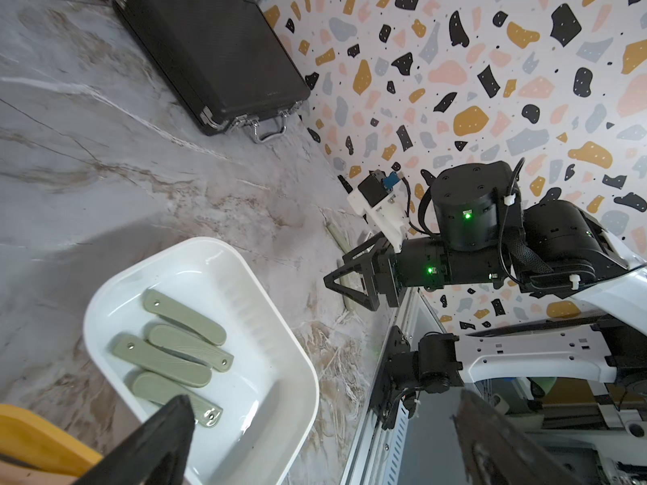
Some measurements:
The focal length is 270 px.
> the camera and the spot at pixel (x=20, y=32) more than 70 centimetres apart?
no
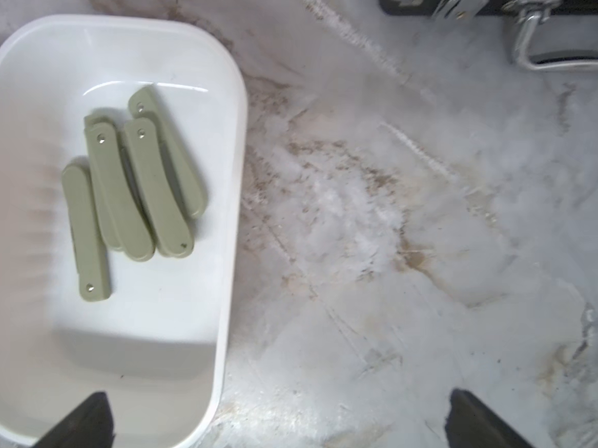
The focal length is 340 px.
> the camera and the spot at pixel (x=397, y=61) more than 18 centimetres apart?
yes
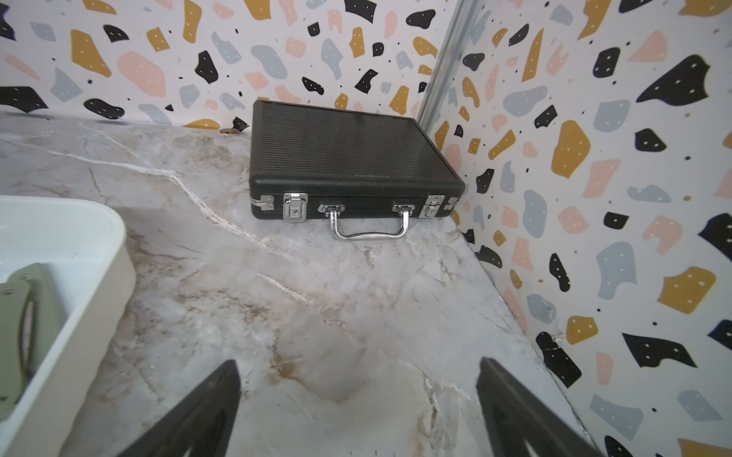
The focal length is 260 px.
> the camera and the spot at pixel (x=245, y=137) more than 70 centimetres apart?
no
